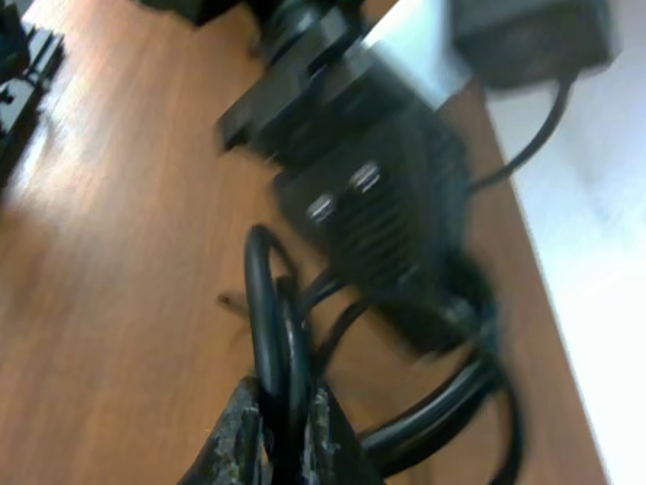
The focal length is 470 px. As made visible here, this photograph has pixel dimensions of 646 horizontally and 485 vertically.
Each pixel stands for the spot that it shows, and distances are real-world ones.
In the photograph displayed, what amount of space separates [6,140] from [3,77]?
9.9 centimetres

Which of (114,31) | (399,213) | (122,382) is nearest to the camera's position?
(399,213)

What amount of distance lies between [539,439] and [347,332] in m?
0.269

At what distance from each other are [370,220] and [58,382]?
0.342m

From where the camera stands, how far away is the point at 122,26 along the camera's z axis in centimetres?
65.1

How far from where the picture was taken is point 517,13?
146mm

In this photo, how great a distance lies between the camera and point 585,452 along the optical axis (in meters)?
0.600

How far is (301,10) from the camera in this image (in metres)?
0.195

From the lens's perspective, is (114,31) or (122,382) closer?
(122,382)

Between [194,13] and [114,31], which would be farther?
[114,31]

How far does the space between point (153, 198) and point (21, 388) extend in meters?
0.233

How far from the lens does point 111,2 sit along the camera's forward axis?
670 millimetres

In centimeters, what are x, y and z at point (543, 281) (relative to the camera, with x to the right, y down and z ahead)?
(34.2, 6.1, 75.7)

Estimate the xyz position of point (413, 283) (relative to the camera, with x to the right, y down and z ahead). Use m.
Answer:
(0.030, 0.014, 0.160)

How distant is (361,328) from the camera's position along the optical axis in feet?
1.805

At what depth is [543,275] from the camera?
762mm

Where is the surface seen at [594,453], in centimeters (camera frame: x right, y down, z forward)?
(33.6, 26.2, 60.5)

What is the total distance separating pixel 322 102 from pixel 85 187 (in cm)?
41.7

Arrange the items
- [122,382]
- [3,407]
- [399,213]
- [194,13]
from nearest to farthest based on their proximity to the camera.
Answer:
[399,213], [194,13], [3,407], [122,382]

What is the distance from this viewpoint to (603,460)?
23.73 inches

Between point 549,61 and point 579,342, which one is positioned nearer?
point 549,61

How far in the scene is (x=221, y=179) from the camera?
0.578 metres
